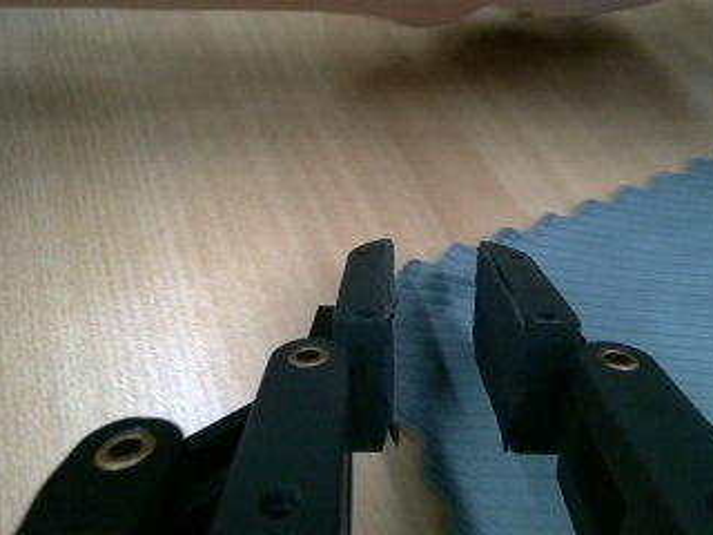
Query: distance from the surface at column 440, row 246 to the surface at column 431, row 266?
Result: about 0.3 in
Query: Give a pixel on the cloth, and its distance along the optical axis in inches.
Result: column 705, row 290, 4.7 in
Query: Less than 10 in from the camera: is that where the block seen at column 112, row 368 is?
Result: This photo doesn't show any block.
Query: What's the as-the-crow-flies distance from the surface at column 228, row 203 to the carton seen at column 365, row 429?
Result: This photo doesn't show any carton.
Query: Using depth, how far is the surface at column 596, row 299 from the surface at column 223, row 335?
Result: about 3.6 in
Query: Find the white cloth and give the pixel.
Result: I don't see a white cloth.
